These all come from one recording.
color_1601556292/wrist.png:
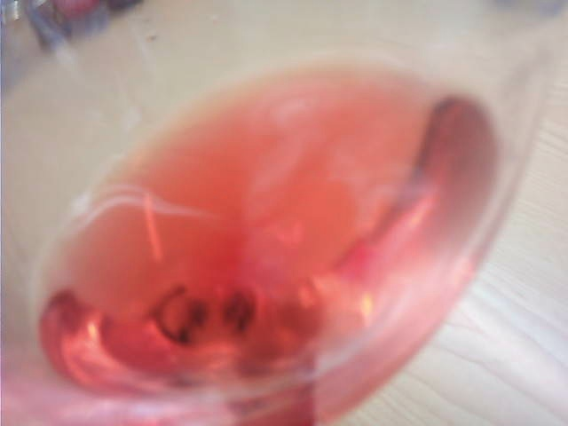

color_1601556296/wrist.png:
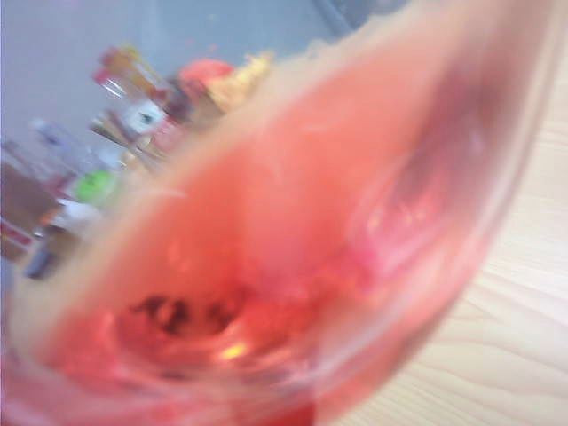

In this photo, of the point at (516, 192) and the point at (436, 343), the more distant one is the point at (516, 192).
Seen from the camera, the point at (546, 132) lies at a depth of 30.1 cm.
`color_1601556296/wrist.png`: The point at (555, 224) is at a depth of 24.7 cm.
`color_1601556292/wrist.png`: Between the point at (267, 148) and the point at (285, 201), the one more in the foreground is the point at (285, 201).
